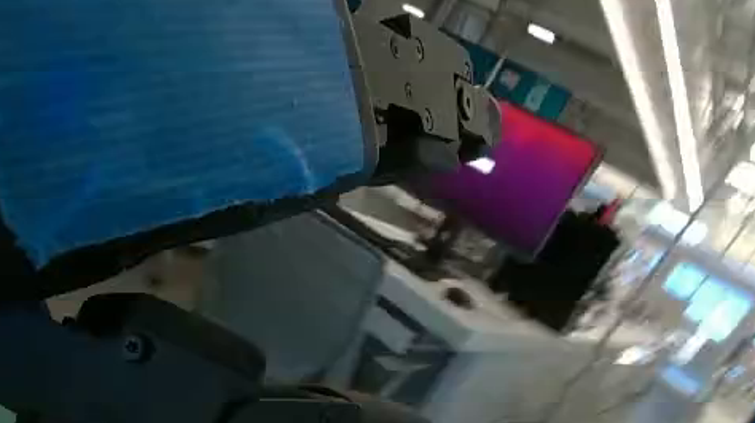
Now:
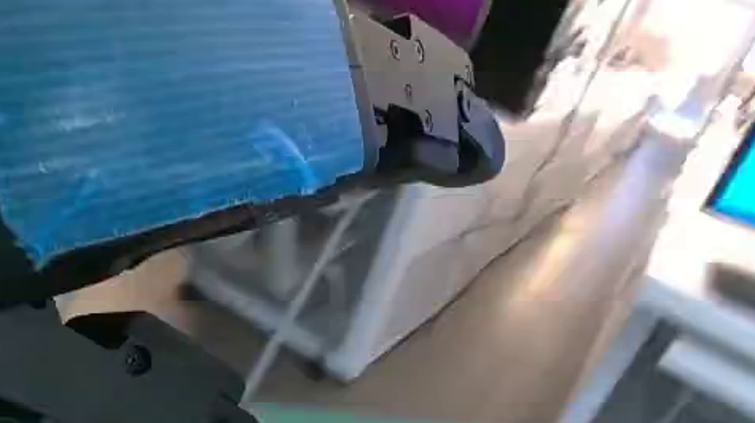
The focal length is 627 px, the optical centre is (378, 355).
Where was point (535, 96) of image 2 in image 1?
[577, 317]
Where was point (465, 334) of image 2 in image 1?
out of view
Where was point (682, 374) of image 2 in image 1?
out of view
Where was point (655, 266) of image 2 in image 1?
out of view
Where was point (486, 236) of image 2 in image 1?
out of view
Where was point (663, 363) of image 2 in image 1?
out of view
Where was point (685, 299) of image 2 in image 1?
out of view
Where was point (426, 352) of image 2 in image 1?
out of view
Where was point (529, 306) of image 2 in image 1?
out of view
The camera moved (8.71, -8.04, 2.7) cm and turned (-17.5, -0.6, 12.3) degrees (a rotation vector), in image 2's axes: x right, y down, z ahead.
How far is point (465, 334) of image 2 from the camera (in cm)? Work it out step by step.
Match in image 1: out of view, so can't triangulate
Depth by eye ≈ 214.8 cm
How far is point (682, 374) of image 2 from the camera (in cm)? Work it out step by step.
Match in image 1: out of view, so can't triangulate
Depth by eye ≈ 106.1 cm
